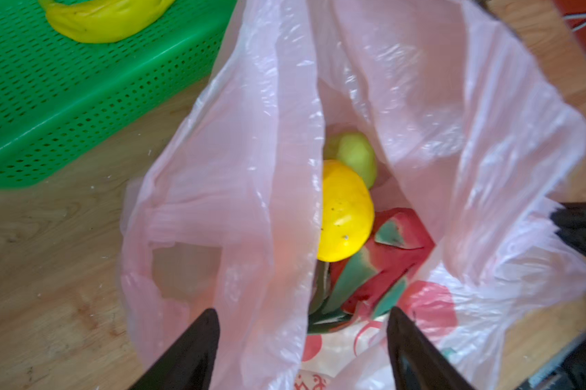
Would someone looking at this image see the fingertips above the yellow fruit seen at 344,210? no
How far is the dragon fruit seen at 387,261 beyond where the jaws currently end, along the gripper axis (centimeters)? 8.6 cm
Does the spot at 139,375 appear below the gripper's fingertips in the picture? yes
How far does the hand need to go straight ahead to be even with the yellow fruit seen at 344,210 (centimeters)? 8.3 cm
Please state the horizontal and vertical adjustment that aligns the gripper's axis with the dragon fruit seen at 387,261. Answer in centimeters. 7.4 cm right and 5.1 cm down
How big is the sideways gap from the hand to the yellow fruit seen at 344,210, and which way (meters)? 0.034 m right
